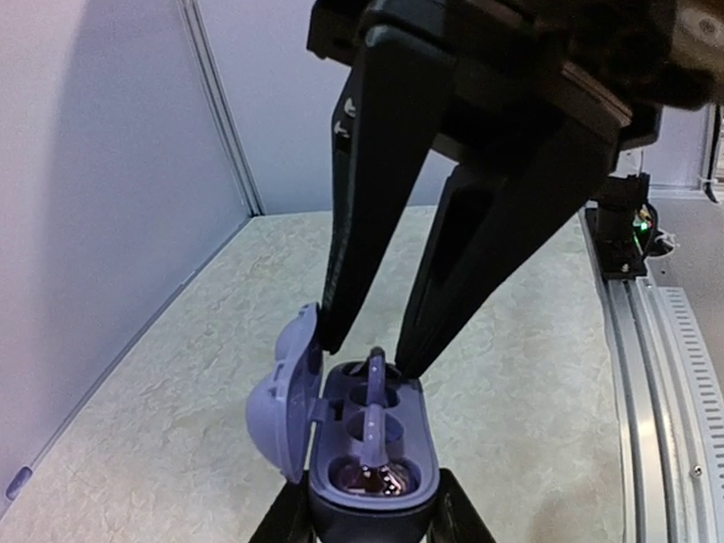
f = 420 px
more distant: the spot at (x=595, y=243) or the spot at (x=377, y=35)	The spot at (x=595, y=243)
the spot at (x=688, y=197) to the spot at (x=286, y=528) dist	88 cm
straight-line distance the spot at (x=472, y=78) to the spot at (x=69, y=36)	74 cm
